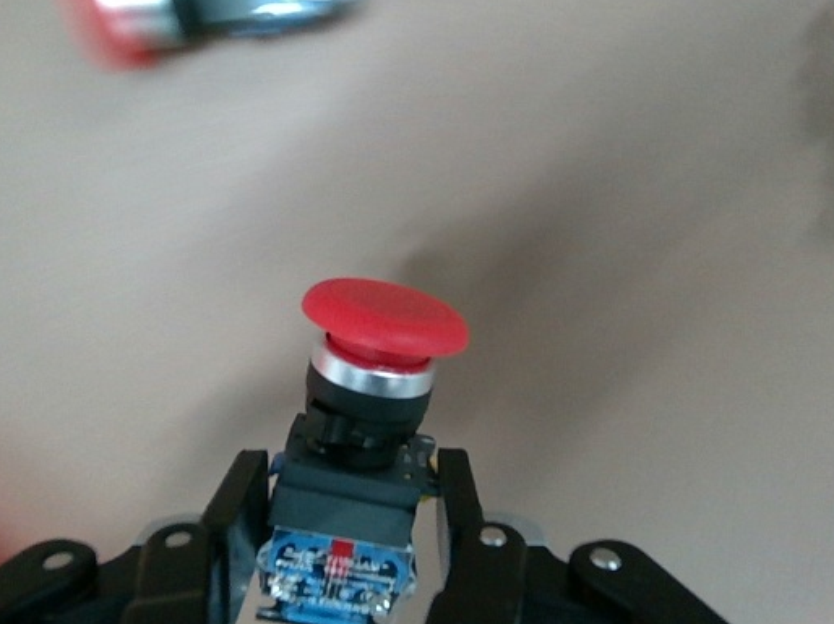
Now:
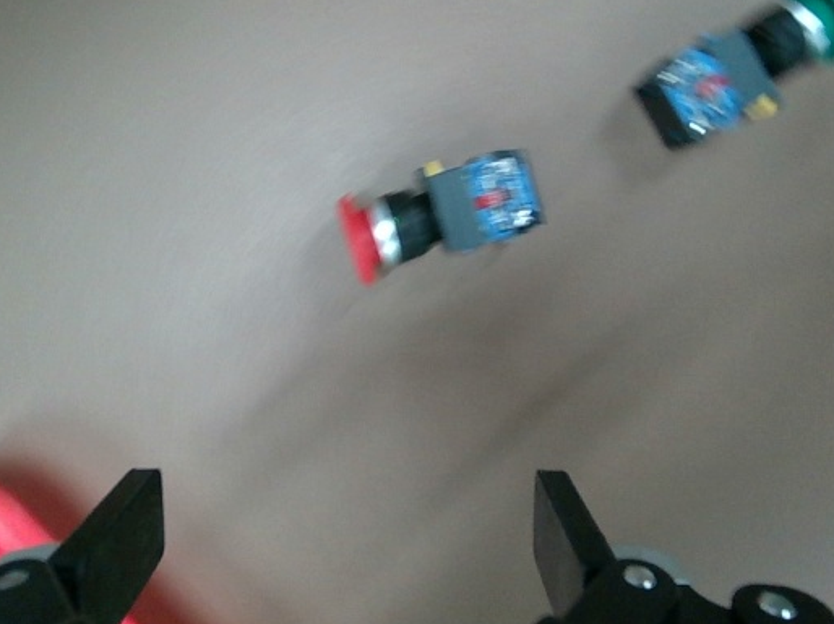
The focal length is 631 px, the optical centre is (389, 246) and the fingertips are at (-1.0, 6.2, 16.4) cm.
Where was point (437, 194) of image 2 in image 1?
out of view
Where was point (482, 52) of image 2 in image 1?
out of view
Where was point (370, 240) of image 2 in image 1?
[95, 8]
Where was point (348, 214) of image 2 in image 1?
out of view
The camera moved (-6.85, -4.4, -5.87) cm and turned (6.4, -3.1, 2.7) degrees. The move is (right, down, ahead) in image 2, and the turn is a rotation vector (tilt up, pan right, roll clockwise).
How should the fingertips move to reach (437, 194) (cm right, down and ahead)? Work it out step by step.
Same point in image 1: out of view, so can't triangulate
Depth by eye ≈ 24.8 cm
Right of the camera = (x - centre x) · depth / focal length = (437 - 389) · 24.8 / 631 = 1.9 cm
Down from the camera = (y - centre y) · depth / focal length = (194 - 246) · 24.8 / 631 = -2.0 cm
Offset = (right, down, depth) - fingertips = (1.9, -2.0, 24.8) - (-1.0, 6.2, 16.4) = (2.9, -8.2, 8.4) cm
Between the fingers? no
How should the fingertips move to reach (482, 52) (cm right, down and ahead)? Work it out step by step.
Same point in image 1: out of view, so can't triangulate
Depth by eye ≈ 27.4 cm
Right of the camera = (x - centre x) · depth / focal length = (482 - 389) · 27.4 / 631 = 4.0 cm
Down from the camera = (y - centre y) · depth / focal length = (52 - 246) · 27.4 / 631 = -8.4 cm
Offset = (right, down, depth) - fingertips = (4.0, -8.4, 27.4) - (-1.0, 6.2, 16.4) = (5.0, -14.6, 11.0) cm
Between the fingers? no
